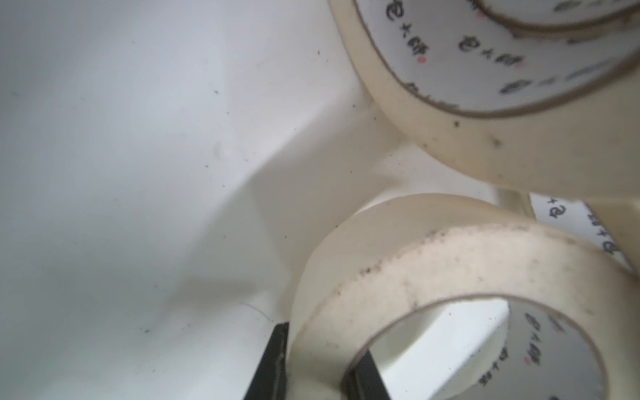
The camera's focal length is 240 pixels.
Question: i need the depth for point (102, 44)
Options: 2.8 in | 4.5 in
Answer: 2.8 in

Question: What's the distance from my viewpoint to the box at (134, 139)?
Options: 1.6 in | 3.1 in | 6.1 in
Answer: 3.1 in

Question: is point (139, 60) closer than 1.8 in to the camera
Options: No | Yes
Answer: No

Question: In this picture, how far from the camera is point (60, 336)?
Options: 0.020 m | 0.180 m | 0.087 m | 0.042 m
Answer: 0.087 m

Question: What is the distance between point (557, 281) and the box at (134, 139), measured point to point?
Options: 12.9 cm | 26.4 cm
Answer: 12.9 cm

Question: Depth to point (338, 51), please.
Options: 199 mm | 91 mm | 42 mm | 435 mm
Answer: 91 mm

